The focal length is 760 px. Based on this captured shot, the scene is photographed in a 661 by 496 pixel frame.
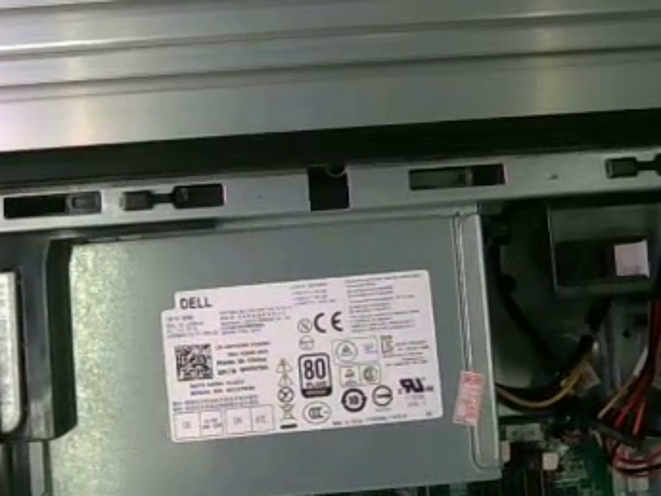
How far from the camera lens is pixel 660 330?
0.33 m

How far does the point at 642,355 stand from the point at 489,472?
0.14 m

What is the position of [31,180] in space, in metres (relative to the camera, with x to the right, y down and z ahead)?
(-0.081, -0.018, 0.201)

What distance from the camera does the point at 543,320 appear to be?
14.70 inches

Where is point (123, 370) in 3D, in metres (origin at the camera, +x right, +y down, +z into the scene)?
(-0.058, 0.035, 0.210)

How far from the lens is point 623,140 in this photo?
217mm

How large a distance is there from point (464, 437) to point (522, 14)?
256 mm

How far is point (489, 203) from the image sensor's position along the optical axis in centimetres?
21.9

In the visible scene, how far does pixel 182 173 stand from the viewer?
0.672 feet

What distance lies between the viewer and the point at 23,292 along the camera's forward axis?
200 millimetres

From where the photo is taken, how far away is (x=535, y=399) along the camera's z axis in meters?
0.33

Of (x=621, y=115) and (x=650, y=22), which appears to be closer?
(x=621, y=115)

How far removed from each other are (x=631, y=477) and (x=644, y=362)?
2.84 inches

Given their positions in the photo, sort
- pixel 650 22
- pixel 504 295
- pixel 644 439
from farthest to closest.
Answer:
pixel 650 22 > pixel 504 295 > pixel 644 439

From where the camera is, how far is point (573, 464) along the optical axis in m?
0.36

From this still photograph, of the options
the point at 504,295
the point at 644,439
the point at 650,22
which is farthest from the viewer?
the point at 650,22

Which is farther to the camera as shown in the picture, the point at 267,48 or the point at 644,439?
the point at 267,48

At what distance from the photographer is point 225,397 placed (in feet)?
0.70

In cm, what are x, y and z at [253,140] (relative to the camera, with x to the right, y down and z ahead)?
(-2.1, -2.9, 20.6)

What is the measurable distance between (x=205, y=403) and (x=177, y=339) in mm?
20

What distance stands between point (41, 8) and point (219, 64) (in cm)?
9.5

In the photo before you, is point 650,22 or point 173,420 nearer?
point 173,420

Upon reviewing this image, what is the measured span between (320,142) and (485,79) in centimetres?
20.9
